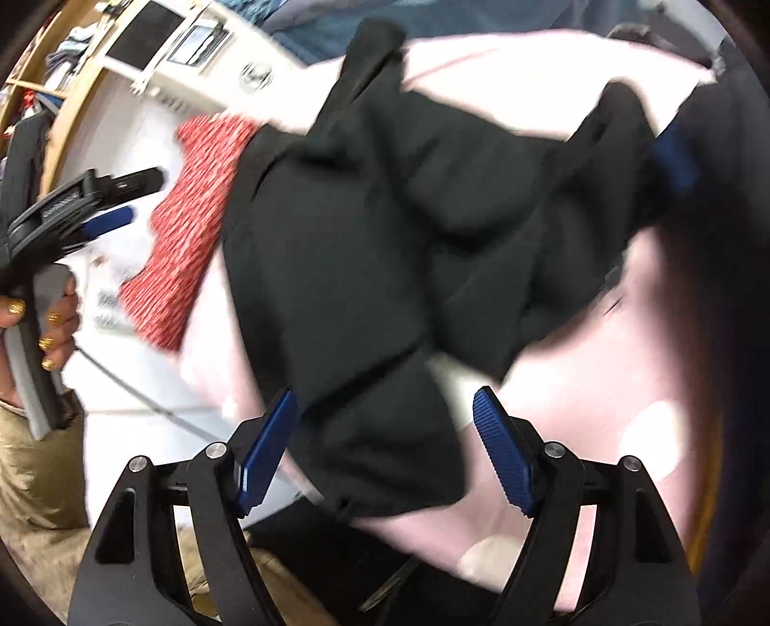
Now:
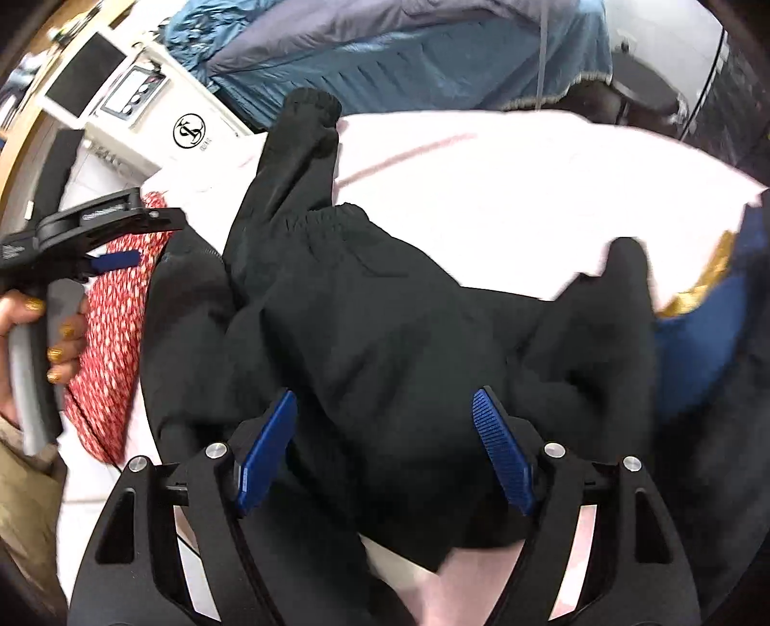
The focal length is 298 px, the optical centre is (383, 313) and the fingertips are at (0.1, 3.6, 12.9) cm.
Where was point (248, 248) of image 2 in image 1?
[334, 121]
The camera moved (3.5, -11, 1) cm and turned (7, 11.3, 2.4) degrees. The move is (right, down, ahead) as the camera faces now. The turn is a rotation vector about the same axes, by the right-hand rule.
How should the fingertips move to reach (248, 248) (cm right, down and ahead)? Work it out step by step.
Match in image 1: (334, 121)
Lens distortion: too large to triangulate
Estimated depth ≈ 30.2 cm
Right of the camera ≈ -15.0 cm
Down from the camera ≈ -7.3 cm
From the fingertips = (right, down, depth) − fingertips = (-15.0, -7.3, 30.2) − (0.1, 3.6, 12.9) = (-15.1, -10.9, 17.3) cm
If I closed now, would that point be between the fingertips? no
